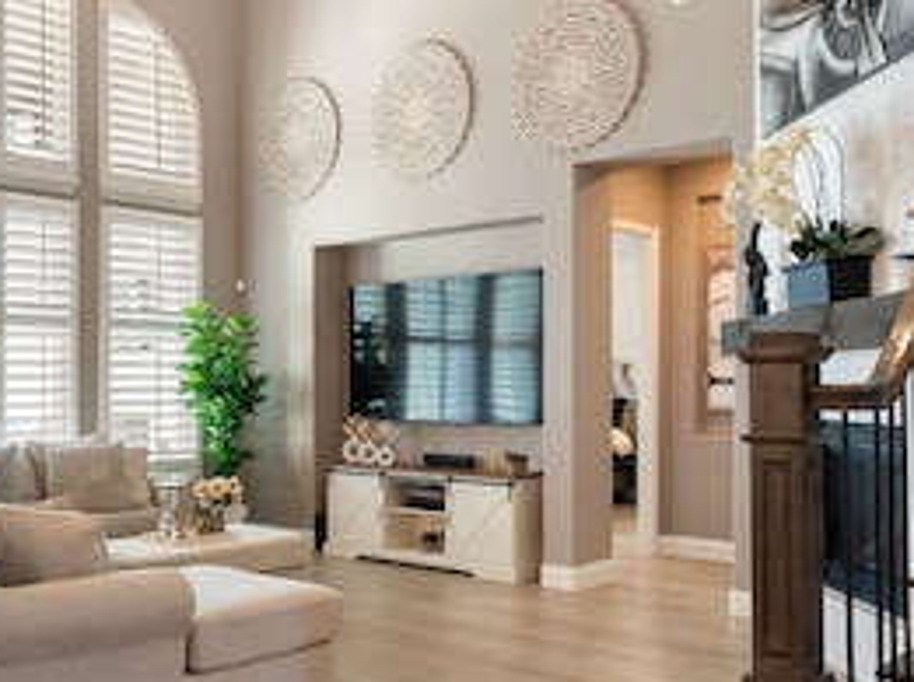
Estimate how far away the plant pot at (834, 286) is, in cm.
430.5
